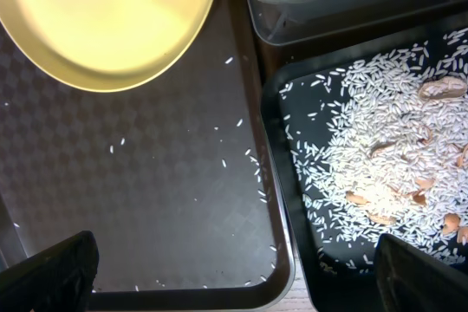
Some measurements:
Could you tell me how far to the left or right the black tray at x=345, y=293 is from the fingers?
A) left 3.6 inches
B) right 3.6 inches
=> B)
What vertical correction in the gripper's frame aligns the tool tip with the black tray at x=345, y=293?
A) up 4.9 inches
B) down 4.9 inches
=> B)
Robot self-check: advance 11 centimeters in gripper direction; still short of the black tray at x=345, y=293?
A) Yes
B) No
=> B)
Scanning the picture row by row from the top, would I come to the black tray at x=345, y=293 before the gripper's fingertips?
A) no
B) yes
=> A)
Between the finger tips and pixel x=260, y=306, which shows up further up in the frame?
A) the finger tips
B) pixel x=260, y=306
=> A)
